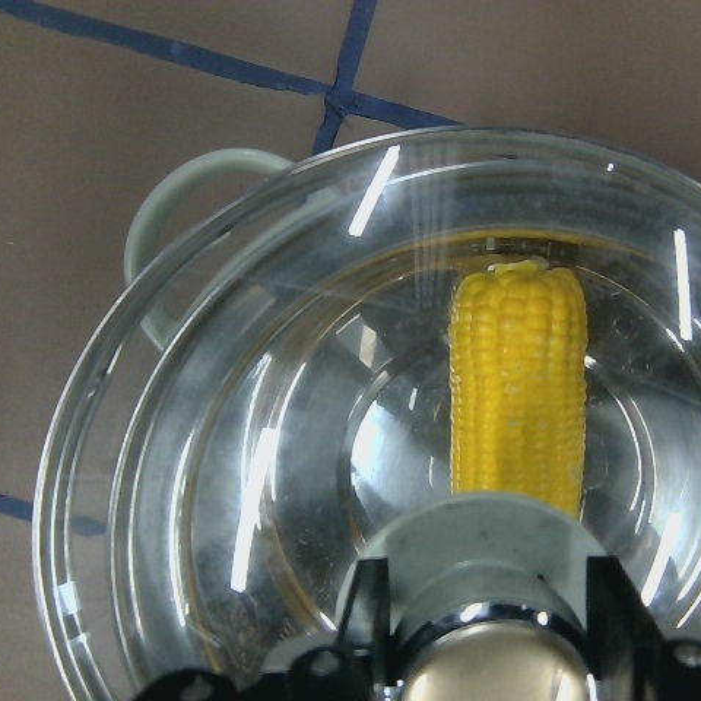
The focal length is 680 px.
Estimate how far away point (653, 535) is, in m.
0.28
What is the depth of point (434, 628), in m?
0.13
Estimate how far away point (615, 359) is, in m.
0.27
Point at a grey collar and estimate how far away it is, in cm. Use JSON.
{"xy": [478, 532], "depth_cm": 15.5}
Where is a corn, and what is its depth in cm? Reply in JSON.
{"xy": [520, 365], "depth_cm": 22.7}
